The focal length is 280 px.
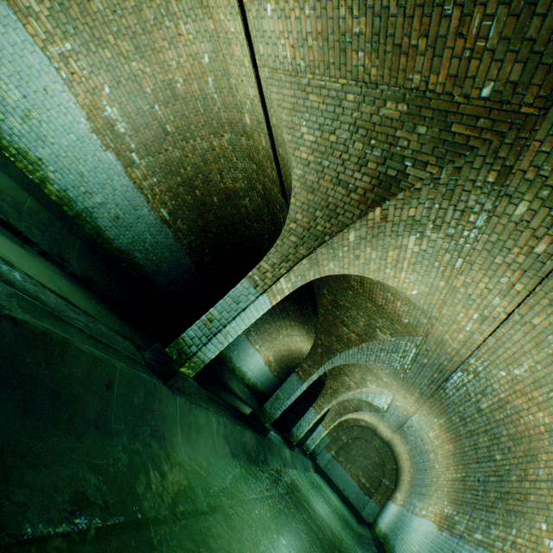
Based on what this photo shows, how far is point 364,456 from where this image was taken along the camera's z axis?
1920 centimetres

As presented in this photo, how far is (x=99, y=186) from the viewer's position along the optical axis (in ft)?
21.2

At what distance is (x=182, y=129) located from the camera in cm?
662

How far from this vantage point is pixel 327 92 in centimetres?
404

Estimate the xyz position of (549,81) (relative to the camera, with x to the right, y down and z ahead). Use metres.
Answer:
(2.35, -1.68, 2.38)

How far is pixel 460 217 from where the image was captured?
3.74 meters

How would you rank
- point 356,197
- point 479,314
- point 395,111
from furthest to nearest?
point 479,314
point 356,197
point 395,111

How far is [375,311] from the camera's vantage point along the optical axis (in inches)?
289

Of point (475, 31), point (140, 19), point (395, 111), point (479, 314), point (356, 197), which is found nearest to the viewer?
point (475, 31)

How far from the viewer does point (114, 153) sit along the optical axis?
20.7 ft

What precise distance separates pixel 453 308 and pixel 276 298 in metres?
3.21

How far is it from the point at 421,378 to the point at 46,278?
8.99 meters

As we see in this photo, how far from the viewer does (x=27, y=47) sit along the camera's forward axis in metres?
4.69

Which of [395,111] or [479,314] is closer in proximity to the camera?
[395,111]

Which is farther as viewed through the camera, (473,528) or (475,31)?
(473,528)

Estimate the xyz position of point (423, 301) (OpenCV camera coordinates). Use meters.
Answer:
(2.95, 0.51, 5.53)

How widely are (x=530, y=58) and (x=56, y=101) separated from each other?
23.4ft

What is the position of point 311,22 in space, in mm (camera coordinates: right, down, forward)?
(451, -3282, 3566)

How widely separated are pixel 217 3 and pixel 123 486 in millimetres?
6348

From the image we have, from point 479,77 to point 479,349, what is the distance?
4.70 m

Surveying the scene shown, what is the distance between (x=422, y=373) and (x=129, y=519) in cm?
765

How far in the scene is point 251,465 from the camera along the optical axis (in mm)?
5648

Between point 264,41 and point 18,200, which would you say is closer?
point 264,41
